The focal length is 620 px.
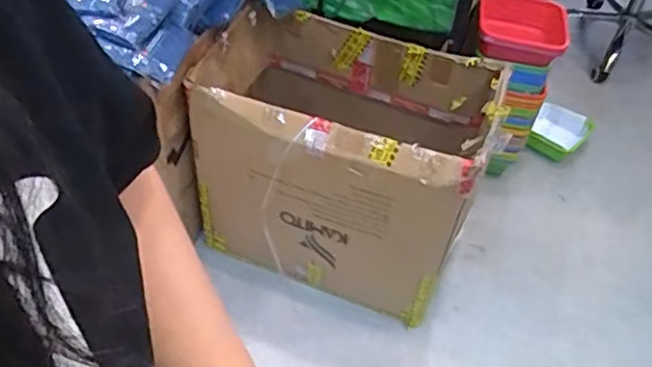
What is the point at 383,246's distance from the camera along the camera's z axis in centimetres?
135.5

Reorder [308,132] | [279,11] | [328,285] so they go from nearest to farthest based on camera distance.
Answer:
[308,132], [279,11], [328,285]

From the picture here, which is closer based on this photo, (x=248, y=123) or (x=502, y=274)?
(x=248, y=123)

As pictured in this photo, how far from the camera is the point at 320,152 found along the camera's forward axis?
122.7cm

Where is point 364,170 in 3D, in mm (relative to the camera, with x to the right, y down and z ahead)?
(74, -25, 1228)

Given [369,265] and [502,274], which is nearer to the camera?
[369,265]

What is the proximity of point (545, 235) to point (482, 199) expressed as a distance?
215 mm

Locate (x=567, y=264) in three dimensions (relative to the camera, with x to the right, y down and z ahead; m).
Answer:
(0.688, 0.231, 1.790)

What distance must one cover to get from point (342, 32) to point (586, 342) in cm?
100.1

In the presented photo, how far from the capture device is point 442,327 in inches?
60.14

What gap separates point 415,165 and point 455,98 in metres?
0.333

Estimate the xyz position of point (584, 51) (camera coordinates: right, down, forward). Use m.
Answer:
(1.008, -0.510, 2.494)

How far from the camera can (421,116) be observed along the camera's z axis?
5.071ft

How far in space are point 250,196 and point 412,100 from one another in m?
0.461

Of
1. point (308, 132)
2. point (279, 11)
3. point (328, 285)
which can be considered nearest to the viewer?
point (308, 132)

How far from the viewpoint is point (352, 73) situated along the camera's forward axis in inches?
59.94

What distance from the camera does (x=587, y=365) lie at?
1.562 metres

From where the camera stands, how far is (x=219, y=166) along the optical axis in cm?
137.6

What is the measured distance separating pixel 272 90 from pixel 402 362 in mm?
765

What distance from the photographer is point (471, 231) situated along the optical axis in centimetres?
171.2

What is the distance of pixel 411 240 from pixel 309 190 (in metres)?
0.241

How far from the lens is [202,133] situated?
1336mm

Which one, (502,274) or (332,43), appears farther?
(502,274)
